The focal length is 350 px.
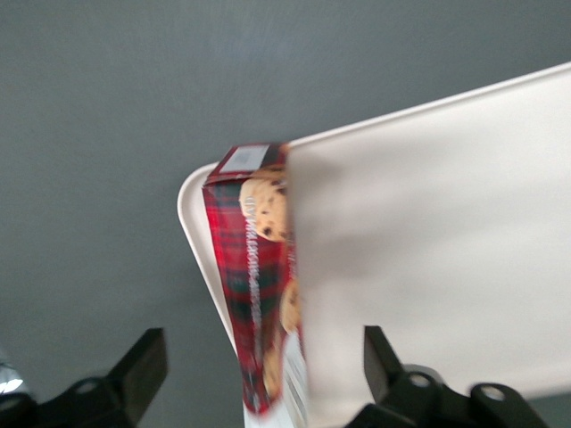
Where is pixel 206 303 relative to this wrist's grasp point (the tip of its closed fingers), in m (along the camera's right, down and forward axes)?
(-0.057, 0.019, 0.128)

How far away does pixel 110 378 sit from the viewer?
0.113 m

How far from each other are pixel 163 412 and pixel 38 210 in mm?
220

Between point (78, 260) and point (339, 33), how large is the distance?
264 mm

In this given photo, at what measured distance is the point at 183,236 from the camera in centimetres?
27.1

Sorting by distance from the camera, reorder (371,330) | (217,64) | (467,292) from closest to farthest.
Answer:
(371,330) < (217,64) < (467,292)

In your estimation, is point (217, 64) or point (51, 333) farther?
point (51, 333)

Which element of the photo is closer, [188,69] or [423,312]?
[188,69]

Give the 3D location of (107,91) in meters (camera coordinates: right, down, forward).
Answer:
(-0.124, -0.088, 0.237)

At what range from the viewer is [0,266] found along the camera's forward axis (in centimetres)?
29.0

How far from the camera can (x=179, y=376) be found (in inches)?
12.59

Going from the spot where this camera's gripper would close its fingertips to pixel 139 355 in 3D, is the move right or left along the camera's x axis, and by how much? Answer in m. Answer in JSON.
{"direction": "left", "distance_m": 0.042}

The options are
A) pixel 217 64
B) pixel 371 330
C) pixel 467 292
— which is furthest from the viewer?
pixel 467 292

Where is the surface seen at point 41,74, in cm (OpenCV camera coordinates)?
(-16.9, -9.9, 23.5)

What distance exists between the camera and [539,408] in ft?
1.024

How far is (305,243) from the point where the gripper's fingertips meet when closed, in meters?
0.112

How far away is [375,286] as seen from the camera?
280mm

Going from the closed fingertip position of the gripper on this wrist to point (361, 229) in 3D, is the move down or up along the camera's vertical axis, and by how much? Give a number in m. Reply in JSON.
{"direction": "up", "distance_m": 0.044}

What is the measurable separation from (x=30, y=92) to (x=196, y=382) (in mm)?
271

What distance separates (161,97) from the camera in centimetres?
23.7

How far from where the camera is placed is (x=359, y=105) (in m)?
0.231

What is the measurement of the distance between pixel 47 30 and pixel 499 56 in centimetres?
29.1

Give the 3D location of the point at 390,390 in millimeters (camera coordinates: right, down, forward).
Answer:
(30, 51, 102)

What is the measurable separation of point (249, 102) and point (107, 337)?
0.795 ft

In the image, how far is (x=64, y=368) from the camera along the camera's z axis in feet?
1.063

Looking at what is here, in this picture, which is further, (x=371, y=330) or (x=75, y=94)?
(x=75, y=94)

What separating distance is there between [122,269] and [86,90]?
5.47 inches
